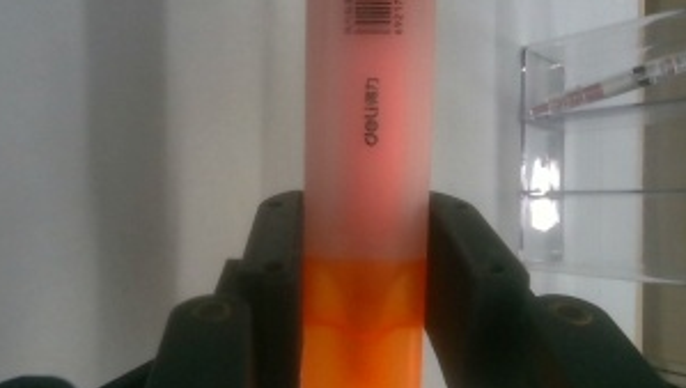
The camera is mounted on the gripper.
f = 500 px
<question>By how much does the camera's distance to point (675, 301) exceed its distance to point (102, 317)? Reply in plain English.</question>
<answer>Depth-wise, point (675, 301) exceeds point (102, 317) by 139.7 centimetres.</answer>
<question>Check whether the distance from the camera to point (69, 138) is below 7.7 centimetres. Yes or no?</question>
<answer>no</answer>
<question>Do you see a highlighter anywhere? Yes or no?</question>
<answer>yes</answer>
